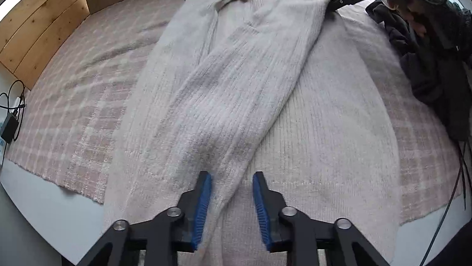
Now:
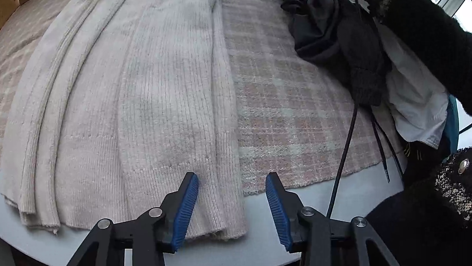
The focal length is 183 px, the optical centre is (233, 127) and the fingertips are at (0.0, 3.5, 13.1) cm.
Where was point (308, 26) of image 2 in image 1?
[419, 67]
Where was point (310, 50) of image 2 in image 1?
[423, 91]
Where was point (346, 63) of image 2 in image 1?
[446, 102]
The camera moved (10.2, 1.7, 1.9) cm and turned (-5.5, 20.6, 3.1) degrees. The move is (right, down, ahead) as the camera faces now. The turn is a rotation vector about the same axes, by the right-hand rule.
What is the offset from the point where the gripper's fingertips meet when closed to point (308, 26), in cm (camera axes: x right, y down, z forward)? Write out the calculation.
Same point in image 1: (419, 67)
Lens distortion: too large to triangulate
Depth: about 21.2 cm
Right of the camera: about 10.5 cm
Down from the camera: about -14.0 cm
Offset = (right, down, depth) - fingertips = (10.5, -14.0, 21.2) - (0.0, 3.5, 13.1) = (10.5, -17.5, 8.1) cm
Between the fingers? no
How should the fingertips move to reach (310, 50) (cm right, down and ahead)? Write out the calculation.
Same point in image 1: (423, 91)
Lens distortion: too large to triangulate
Depth: about 21.0 cm
Right of the camera: about 10.1 cm
Down from the camera: about -10.1 cm
Offset = (right, down, depth) - fingertips = (10.1, -10.1, 21.0) - (0.0, 3.5, 13.1) = (10.1, -13.6, 7.9) cm
Between the fingers? no
